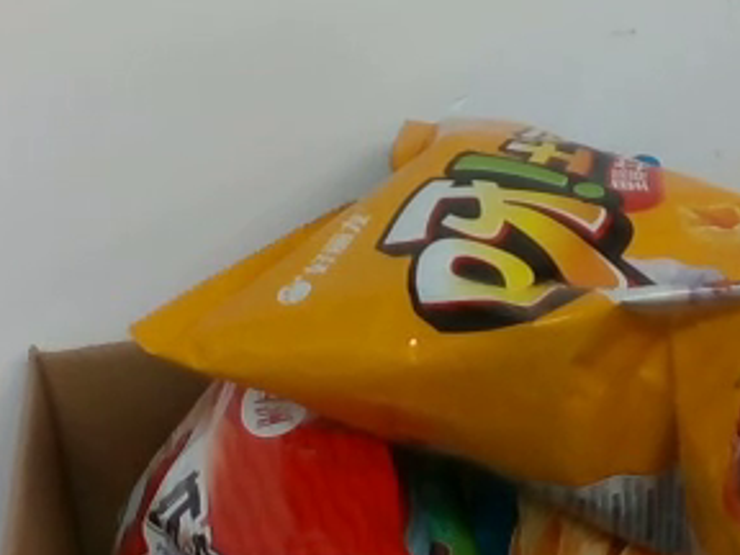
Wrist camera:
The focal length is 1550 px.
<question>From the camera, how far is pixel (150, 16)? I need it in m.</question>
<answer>About 0.540 m.</answer>
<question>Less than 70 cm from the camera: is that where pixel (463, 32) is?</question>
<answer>Yep.</answer>
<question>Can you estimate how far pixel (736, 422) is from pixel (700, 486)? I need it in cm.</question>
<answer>About 2.4 cm.</answer>
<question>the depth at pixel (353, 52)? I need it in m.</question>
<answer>About 0.563 m.</answer>
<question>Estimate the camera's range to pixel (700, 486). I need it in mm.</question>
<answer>About 419 mm.</answer>
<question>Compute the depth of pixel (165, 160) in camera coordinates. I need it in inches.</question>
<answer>About 22.2 in.</answer>
